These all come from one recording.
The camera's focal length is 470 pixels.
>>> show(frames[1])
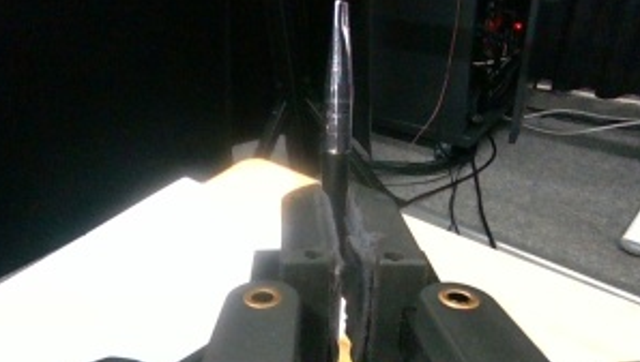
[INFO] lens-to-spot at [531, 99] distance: 1.99 meters
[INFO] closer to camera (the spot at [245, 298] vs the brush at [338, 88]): the spot at [245, 298]
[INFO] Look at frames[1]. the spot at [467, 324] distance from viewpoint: 0.07 meters
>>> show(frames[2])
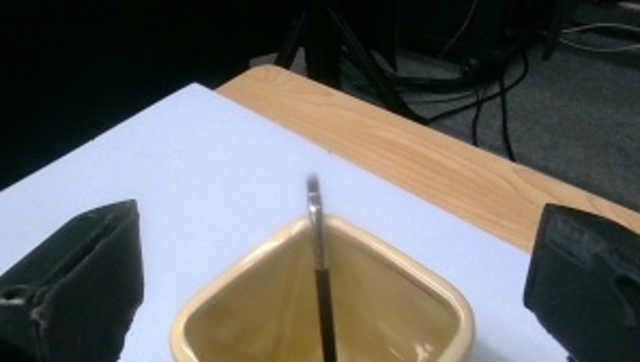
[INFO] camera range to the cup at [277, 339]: 0.22 meters
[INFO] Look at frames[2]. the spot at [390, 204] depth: 0.35 meters
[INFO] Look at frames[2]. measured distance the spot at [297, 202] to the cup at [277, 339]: 0.15 meters
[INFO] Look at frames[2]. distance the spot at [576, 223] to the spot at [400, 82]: 1.51 meters
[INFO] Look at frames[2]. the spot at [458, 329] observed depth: 0.15 meters
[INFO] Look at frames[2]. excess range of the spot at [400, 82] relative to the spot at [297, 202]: 1.19 meters
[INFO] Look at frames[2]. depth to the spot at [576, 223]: 0.08 meters
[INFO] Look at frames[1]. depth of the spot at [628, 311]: 0.34 meters
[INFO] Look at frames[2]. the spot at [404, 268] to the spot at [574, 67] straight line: 1.67 meters
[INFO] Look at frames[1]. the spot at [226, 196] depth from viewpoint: 0.50 meters
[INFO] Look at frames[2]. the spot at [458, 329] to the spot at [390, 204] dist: 0.20 meters
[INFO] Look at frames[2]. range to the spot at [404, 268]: 0.17 meters
